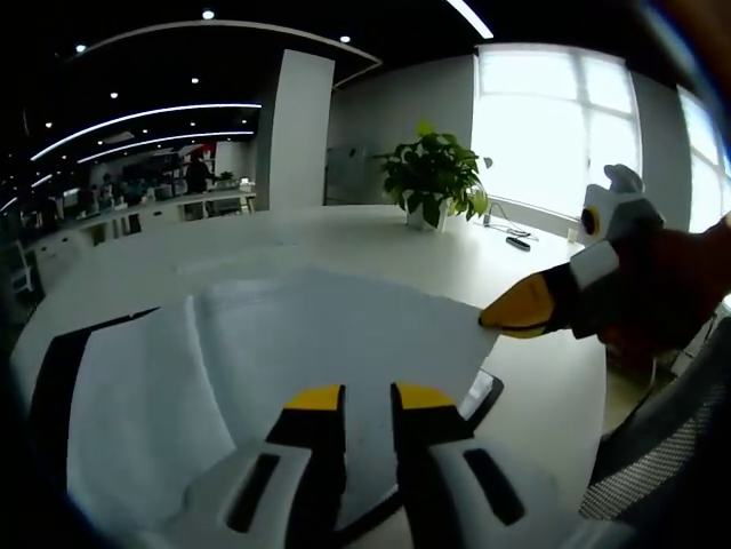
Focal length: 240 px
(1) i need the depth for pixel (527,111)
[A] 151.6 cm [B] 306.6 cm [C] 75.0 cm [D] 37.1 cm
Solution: [A] 151.6 cm
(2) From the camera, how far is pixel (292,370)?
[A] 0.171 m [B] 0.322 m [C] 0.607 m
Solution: [A] 0.171 m
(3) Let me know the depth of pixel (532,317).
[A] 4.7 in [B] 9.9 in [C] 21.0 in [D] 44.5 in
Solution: [A] 4.7 in
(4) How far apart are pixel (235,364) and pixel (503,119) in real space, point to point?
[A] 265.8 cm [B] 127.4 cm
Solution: [A] 265.8 cm
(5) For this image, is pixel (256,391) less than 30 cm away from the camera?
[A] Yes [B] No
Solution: [A] Yes
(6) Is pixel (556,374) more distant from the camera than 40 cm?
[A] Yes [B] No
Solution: [B] No
